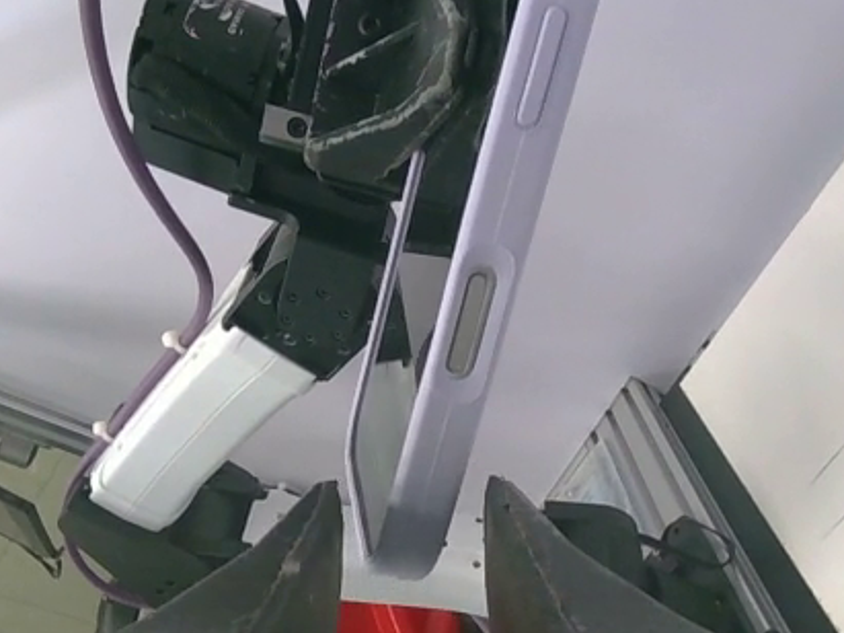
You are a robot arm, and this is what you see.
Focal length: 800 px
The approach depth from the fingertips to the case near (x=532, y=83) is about 2.9 cm.
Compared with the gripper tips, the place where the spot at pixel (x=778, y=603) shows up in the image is lower.
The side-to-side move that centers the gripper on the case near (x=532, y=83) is 1.8 cm right.
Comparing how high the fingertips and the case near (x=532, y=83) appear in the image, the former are lower.
